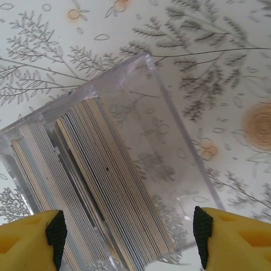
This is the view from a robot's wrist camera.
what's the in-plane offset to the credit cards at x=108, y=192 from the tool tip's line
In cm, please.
left by 1.0 cm / up by 0.3 cm
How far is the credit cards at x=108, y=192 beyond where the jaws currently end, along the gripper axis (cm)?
1.4 cm
